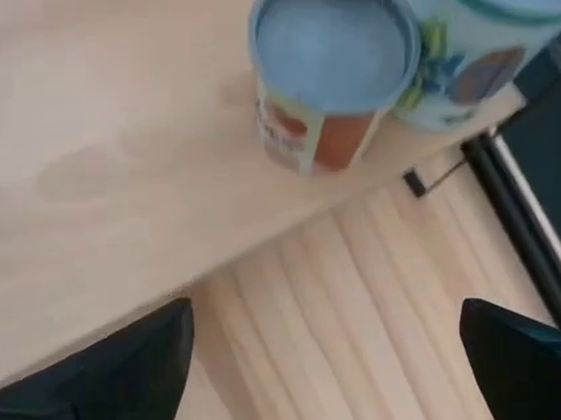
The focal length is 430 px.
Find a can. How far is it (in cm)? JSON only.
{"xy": [333, 46], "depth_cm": 16.9}
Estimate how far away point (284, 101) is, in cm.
15.5
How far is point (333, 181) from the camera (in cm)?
20.7
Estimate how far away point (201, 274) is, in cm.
19.5
